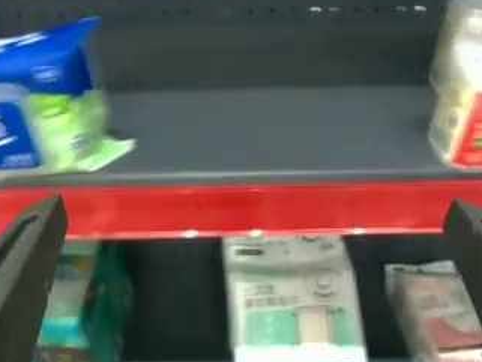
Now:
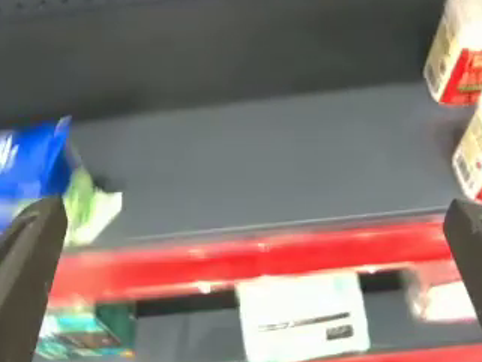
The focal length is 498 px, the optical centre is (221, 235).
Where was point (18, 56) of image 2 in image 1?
hidden
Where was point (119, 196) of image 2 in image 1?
[129, 141]
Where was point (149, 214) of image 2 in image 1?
[155, 156]
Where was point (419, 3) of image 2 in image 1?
[420, 40]
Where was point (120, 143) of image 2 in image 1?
[135, 110]
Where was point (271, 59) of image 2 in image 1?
[284, 66]
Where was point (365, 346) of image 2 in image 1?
out of view
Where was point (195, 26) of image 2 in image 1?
[217, 43]
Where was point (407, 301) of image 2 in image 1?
out of view
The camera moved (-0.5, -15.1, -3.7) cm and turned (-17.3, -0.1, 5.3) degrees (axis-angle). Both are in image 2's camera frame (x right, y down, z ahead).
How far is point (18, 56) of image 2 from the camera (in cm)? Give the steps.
Same point in image 1: hidden, so can't triangulate
Depth ≈ 49.6 cm
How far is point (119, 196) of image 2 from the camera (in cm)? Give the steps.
Same point in image 1: (129, 141)
Lens distortion: small
Without the rotation = (129, 141) rotated by (17.3, 0.1, -5.3) degrees = (103, -19)
Shift in y = -19 - 196 = -215 px
Pixels from centre = -19 - 235 = -254 px
Depth = (focal length · move down - pixels from centre · move ahead) / shift = (498 · (-15.1) - (-254) · (-3.7)) / (-215) = (-7519.8 - 939.8) / (-215) = -8459.6 / (-215) = 39.3 cm
